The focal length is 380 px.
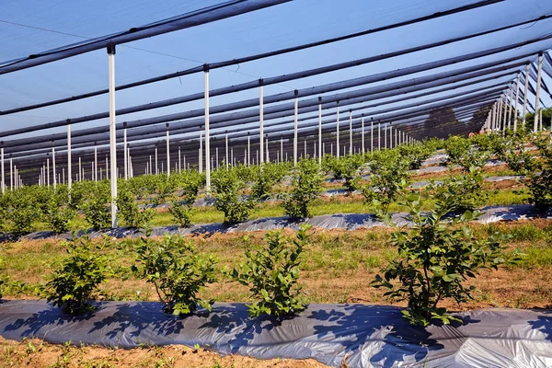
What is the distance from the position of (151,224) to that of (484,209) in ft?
25.7

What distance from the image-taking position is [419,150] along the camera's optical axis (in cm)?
1350

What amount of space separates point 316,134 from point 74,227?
29099 millimetres

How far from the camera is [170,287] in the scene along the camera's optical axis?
3.57m

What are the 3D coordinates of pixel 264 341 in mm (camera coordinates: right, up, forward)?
(-97, -1335, 3203)

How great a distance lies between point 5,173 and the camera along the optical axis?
3806 cm

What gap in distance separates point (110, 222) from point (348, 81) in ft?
28.8

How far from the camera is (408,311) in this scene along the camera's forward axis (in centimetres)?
278

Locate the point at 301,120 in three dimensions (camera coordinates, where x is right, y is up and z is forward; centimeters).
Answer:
(157, 391, 2350)

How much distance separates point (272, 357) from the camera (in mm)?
3076

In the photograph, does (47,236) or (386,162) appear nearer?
(386,162)

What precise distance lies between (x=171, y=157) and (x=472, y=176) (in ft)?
122

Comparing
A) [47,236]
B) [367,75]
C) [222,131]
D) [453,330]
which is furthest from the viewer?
[222,131]

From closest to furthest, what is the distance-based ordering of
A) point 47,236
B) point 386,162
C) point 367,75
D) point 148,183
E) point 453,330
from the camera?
1. point 453,330
2. point 386,162
3. point 47,236
4. point 367,75
5. point 148,183

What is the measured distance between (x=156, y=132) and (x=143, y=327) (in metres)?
19.1

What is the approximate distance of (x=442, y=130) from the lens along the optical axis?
39.2 meters

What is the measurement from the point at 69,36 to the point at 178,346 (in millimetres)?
7181

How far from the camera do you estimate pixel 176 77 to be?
35.5 ft

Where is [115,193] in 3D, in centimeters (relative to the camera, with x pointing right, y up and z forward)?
(-378, -23, 891)

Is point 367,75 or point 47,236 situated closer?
point 47,236

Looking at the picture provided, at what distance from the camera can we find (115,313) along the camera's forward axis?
3969 millimetres

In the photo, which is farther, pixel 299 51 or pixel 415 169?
pixel 415 169

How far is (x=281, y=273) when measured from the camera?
3.24 meters
